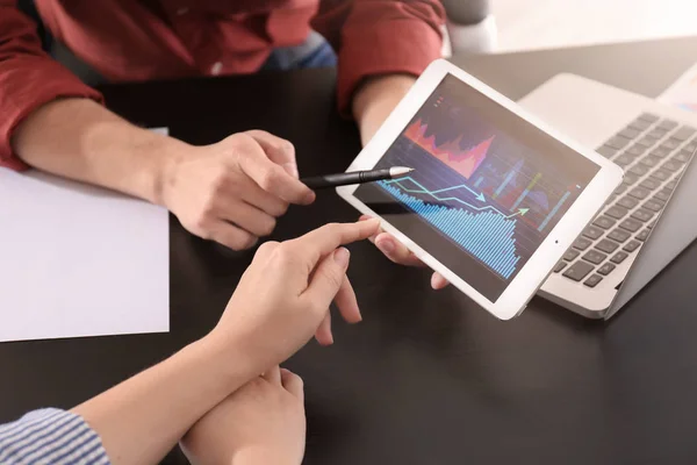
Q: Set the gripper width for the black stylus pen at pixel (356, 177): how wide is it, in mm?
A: 11 mm
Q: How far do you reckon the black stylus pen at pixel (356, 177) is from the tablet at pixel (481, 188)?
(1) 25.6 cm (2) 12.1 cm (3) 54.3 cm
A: 2
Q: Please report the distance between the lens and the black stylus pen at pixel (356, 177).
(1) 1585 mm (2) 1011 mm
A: 2
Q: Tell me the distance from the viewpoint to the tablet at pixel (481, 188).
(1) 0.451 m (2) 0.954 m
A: 2
